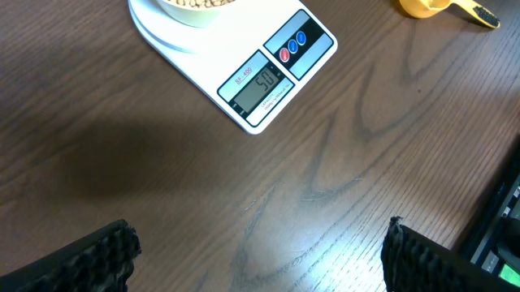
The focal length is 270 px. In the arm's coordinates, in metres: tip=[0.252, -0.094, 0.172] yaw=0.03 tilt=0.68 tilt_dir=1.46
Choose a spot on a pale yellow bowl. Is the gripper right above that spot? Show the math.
Pale yellow bowl: pixel (197, 17)
Going straight down, the gripper lands at: (241, 216)
Gap right in the picture ≈ -0.046 m
Gap up in the picture ≈ 0.176 m
Picture right, in the arm's axes = (cos(yaw), sin(yaw)) = (cos(0.03), sin(0.03)) = (1.000, 0.030)
Picture up, in the arm's axes = (-sin(yaw), cos(yaw)) = (-0.030, 1.000)
Move = gap right × picture right + gap up × picture up = -0.046 × (1.000, 0.030) + 0.176 × (-0.030, 1.000) = (-0.051, 0.175) m
Goal = tip + move = (0.252, -0.094) + (-0.051, 0.175) = (0.201, 0.081) m
Distance to move = √((-0.051)² + 0.175²) = 0.182 m
Lined up (within 0.02 m)? 0.182 ≥ 0.02, so no
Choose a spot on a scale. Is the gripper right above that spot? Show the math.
Scale: pixel (249, 59)
Going straight down, the gripper lands at: (241, 216)
Gap right in the picture ≈ 0.005 m
Gap up in the picture ≈ 0.162 m
Picture right, in the arm's axes = (cos(yaw), sin(yaw)) = (cos(0.03), sin(0.03)) = (1.000, 0.030)
Picture up, in the arm's axes = (-sin(yaw), cos(yaw)) = (-0.030, 1.000)
Move = gap right × picture right + gap up × picture up = 0.005 × (1.000, 0.030) + 0.162 × (-0.030, 1.000) = (0.000, 0.162) m
Goal = tip + move = (0.252, -0.094) + (0.000, 0.162) = (0.252, 0.068) m
Distance to move = √(0.000² + 0.162²) = 0.162 m
Lined up (within 0.02 m)? 0.162 ≥ 0.02, so no
